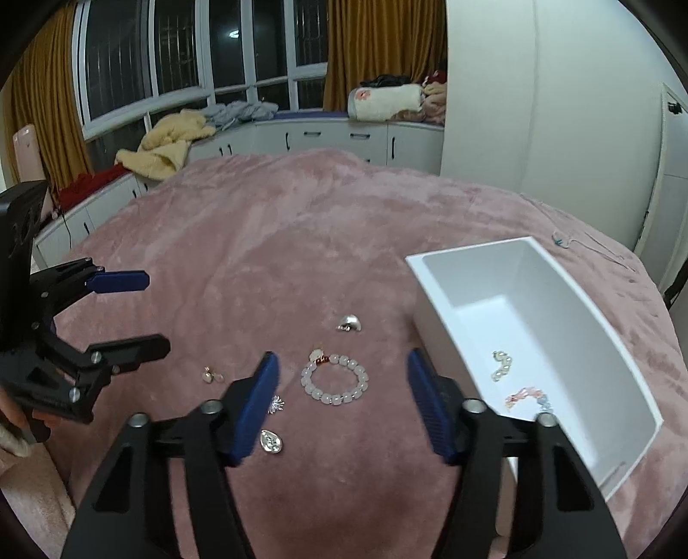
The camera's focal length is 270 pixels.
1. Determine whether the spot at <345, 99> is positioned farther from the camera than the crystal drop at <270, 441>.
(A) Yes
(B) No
(A)
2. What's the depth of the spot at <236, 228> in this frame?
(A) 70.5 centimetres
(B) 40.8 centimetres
(B)
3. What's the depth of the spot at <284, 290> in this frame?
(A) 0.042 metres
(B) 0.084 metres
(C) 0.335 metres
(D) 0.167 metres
(C)
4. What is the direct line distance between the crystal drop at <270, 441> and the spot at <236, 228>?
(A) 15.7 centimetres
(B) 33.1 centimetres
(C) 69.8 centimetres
(B)
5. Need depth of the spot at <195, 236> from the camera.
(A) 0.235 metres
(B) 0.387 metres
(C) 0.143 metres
(B)
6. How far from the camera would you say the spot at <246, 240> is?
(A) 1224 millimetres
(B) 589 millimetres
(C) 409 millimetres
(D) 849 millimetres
(C)
